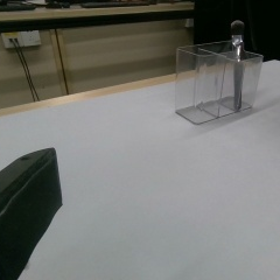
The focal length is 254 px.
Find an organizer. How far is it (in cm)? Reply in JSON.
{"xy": [205, 88], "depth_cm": 34.8}
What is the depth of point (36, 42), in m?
1.310
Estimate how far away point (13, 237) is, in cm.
6.1
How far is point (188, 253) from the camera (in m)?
0.195
